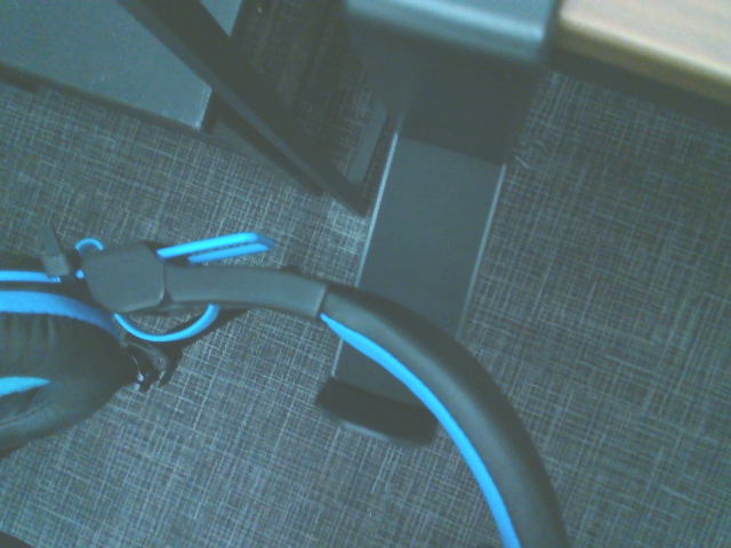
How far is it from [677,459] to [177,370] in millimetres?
624

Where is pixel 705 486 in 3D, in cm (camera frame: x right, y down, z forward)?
(39.9, 25.9, 82.4)

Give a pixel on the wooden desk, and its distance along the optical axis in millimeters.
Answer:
[652, 33], 124 millimeters

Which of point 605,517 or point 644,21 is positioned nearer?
point 644,21

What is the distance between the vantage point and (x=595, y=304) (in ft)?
2.756

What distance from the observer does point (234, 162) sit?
0.901 metres

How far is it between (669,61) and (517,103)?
2.9cm

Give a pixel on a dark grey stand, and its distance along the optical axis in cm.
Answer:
[440, 217], 22.5 cm

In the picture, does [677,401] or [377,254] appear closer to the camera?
[377,254]

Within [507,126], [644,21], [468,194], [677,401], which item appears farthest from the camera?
[677,401]

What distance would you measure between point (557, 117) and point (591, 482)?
445mm

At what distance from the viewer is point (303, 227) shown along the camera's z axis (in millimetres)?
894

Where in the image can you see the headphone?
[424, 376]

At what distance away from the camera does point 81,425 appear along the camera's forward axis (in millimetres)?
918

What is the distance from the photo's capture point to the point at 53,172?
93.5 cm

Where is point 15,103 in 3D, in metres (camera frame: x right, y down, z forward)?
(-0.473, -0.222, 0.942)

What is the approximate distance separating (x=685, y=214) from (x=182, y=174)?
629 millimetres

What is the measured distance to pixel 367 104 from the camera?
0.897 metres

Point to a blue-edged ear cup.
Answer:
[53, 355]

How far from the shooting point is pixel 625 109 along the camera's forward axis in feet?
2.769

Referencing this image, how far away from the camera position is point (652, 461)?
831 millimetres
